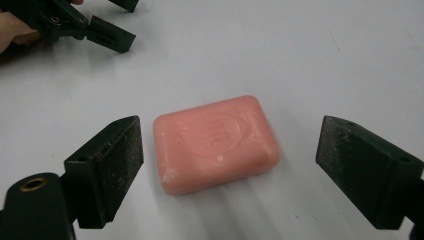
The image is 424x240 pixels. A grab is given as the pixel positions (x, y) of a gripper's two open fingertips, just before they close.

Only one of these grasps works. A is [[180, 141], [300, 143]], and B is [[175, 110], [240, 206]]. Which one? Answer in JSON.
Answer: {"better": "B", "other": "finger_hits_object"}

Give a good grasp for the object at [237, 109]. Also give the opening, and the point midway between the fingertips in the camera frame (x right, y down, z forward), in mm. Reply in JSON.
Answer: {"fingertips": [[228, 96], [254, 204]], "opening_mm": 87, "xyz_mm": [20, 17, 158]}

